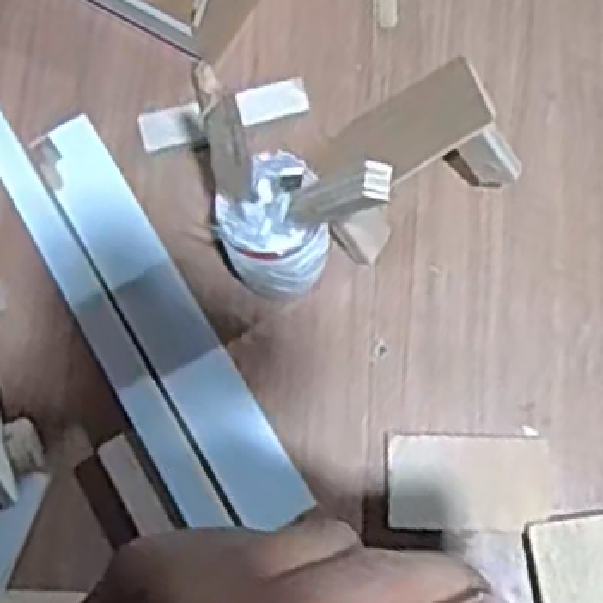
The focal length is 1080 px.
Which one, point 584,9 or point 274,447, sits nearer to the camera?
point 274,447

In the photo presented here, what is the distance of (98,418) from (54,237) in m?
0.118

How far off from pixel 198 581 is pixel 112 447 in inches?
15.24

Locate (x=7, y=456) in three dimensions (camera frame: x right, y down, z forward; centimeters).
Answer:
(-16.0, 8.4, 59.9)

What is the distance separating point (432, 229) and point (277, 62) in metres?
0.153

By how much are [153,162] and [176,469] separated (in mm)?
205

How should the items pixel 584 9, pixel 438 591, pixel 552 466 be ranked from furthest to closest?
pixel 584 9 > pixel 552 466 > pixel 438 591

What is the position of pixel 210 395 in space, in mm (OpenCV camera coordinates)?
(-55, 57, 656)

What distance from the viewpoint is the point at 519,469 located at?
63.4 cm

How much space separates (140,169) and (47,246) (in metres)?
0.080

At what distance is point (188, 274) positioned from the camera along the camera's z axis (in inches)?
26.93

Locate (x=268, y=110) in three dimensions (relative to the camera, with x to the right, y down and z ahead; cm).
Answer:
(-2.1, -12.1, 68.5)

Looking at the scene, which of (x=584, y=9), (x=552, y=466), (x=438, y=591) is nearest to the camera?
(x=438, y=591)

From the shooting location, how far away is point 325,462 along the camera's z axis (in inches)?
25.47

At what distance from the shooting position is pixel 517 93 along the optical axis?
69.9cm

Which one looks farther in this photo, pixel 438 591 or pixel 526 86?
pixel 526 86

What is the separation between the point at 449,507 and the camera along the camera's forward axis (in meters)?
0.630

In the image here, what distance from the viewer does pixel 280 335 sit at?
2.213 feet

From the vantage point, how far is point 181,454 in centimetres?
63.8

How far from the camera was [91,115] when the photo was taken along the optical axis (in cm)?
72.0

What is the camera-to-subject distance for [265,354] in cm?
67.1

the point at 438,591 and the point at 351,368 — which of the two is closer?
the point at 438,591

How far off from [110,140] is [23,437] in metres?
0.208
